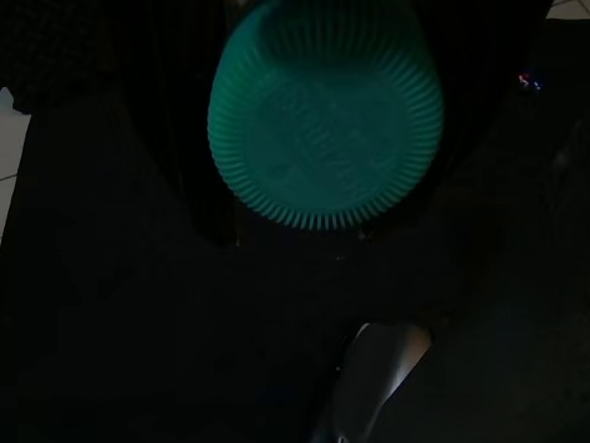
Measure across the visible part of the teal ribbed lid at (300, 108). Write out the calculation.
Physical size ~ 3.2 cm
Endpoints: (209, 108), (441, 108)
Size in pixels = 441 - 209 = 232 px
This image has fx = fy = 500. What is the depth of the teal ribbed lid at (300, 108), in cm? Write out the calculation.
Depth = focal length * physical size / size in pixels = 500 * 3.2 / 232 = 6.9 cm
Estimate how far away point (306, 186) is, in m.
0.072
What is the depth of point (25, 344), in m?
0.616
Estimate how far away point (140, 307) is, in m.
0.624
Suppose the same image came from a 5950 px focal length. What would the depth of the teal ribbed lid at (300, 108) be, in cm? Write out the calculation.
Depth = focal length * physical size / size in pixels = 5950 * 3.2 / 232 = 82.1 cm
